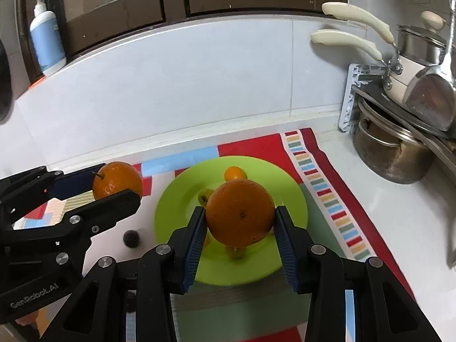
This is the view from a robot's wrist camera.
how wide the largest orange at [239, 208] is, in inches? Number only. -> 1.5
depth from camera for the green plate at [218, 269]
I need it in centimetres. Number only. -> 21.3
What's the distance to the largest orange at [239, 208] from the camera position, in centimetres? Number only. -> 10.4
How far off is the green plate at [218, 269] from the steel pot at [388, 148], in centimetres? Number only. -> 32.3
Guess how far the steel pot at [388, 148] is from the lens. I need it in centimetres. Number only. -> 27.6
